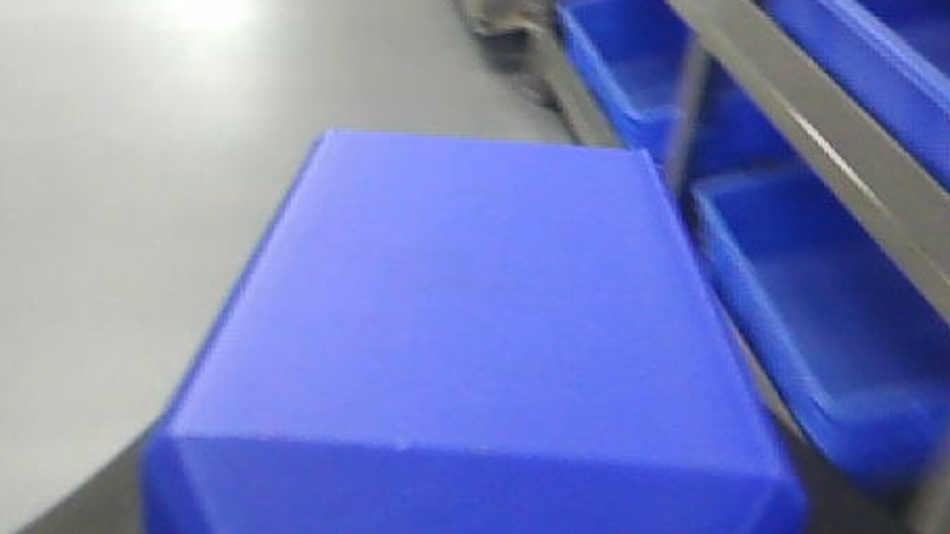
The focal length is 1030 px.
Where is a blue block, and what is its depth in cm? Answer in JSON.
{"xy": [473, 334], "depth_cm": 9.2}
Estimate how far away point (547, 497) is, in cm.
7.6
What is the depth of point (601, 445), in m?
0.079
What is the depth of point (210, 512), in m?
0.072
